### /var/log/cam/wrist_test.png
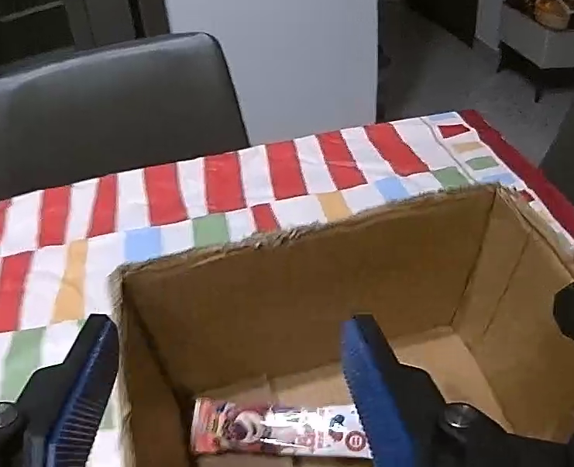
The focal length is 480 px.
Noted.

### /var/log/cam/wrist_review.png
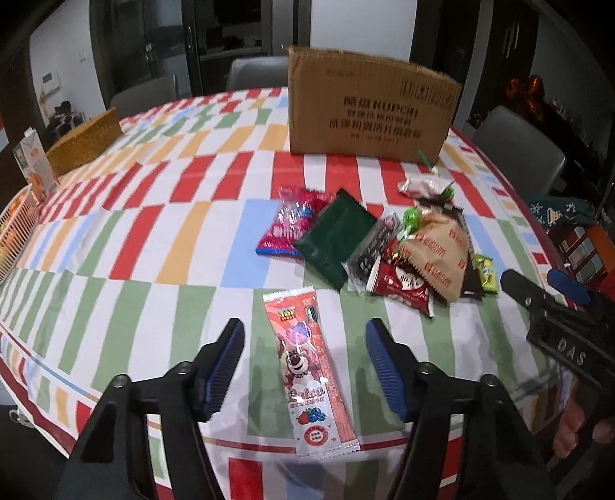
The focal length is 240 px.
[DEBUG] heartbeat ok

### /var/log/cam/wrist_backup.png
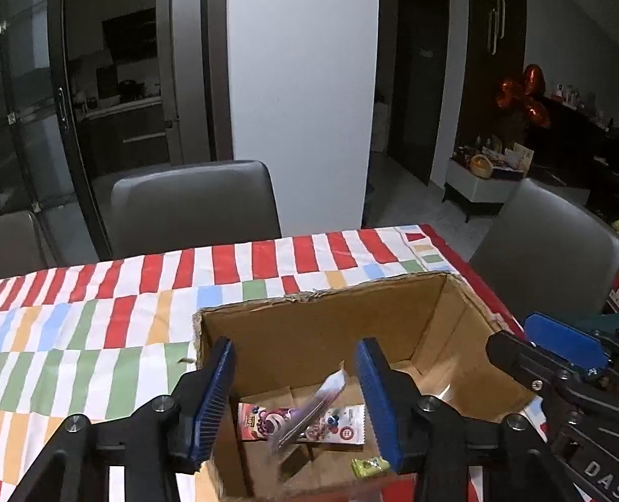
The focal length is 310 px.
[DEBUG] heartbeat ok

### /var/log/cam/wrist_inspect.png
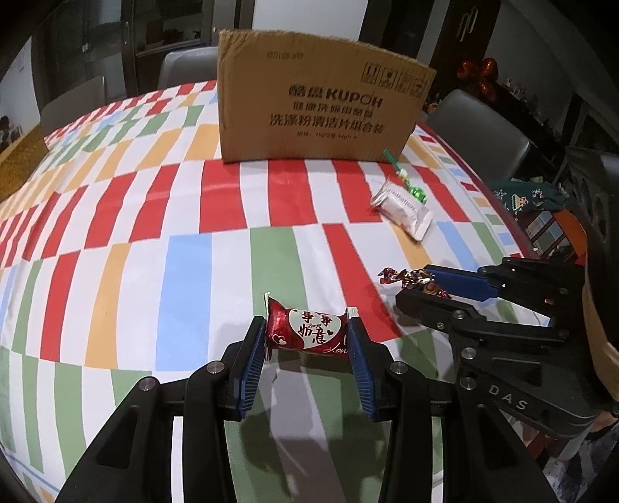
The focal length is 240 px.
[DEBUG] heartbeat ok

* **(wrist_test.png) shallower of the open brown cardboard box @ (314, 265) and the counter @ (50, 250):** The open brown cardboard box
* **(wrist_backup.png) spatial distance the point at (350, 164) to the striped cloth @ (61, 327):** 1.256 m
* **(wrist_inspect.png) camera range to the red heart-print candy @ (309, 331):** 0.114 m
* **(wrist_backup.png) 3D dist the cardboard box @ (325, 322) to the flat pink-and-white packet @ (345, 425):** 0.110 m
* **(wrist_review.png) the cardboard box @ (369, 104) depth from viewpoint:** 0.244 m
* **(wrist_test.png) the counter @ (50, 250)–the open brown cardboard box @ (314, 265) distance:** 0.329 m
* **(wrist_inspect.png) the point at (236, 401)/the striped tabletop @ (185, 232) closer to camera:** The point at (236, 401)
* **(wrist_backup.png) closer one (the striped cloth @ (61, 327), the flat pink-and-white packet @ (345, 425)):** The flat pink-and-white packet
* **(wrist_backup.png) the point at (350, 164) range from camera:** 1.357 m
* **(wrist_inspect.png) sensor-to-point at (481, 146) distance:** 0.551 m
